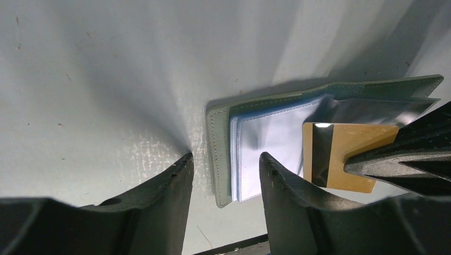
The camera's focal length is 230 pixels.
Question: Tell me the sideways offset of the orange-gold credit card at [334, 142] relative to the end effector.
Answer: right: 3.0in

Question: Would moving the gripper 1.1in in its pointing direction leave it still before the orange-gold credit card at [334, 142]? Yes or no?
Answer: no

